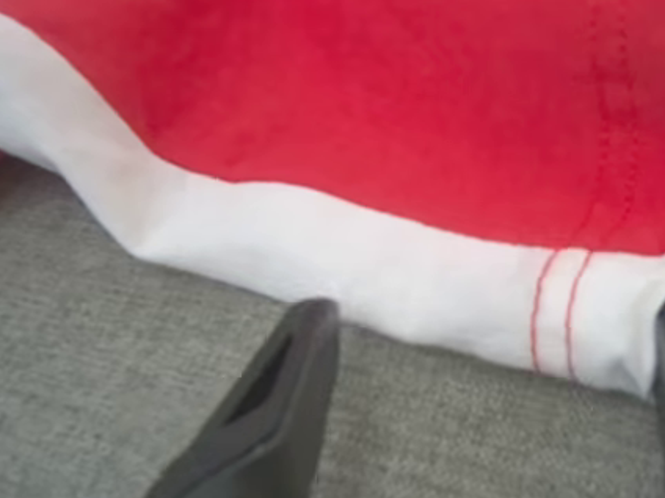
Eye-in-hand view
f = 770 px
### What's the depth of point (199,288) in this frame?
That's 137 millimetres.

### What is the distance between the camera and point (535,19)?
Close to 109 millimetres.

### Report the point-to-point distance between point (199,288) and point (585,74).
Estimated: 72 millimetres.

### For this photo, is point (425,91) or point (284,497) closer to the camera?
Point (284,497) sits closer.

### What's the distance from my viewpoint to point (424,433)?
Somewhere near 107 millimetres.

